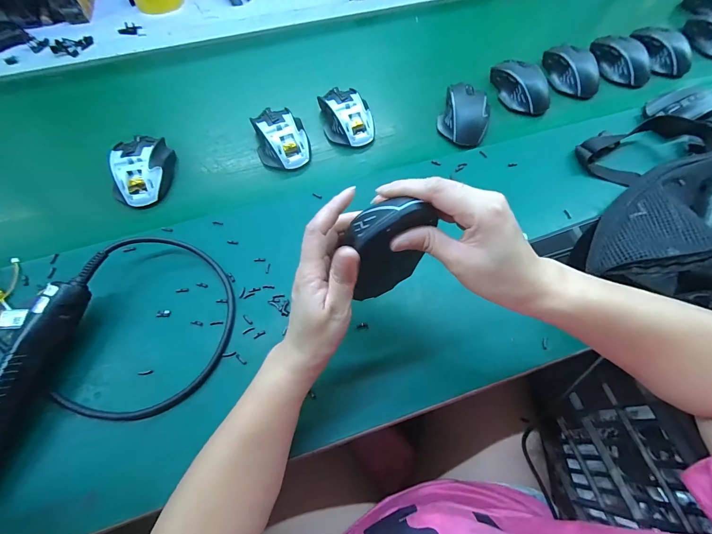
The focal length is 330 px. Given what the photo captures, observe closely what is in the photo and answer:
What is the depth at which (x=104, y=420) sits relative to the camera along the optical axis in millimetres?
332

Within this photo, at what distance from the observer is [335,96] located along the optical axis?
498mm

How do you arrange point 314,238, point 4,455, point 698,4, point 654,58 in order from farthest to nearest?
point 698,4 > point 654,58 > point 4,455 > point 314,238

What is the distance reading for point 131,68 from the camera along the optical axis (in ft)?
1.897

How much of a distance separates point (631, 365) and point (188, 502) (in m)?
0.350

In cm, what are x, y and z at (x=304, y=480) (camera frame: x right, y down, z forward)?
(-7.4, 30.7, 47.6)

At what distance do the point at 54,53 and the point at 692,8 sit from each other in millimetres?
1217

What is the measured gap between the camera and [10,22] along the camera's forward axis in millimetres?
611

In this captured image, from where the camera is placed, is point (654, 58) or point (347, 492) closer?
point (347, 492)

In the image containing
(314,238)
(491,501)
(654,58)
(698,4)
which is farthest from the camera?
(698,4)

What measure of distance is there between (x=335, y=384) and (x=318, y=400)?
0.076 ft

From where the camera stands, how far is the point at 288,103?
2.005 ft

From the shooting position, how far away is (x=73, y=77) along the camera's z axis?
0.569 meters

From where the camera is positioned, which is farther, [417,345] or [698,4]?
[698,4]

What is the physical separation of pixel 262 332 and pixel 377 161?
0.289 metres

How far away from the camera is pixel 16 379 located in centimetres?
31.0

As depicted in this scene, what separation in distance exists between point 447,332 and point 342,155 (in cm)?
29.4

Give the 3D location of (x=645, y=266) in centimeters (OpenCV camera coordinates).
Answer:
(27.2, 0.0, 31.2)

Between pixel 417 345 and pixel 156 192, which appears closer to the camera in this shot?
pixel 417 345

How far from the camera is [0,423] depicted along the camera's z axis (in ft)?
0.973

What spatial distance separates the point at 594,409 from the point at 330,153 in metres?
0.480

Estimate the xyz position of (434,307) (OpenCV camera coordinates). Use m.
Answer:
(0.089, 0.047, 0.377)

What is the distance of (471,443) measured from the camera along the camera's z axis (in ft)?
1.662
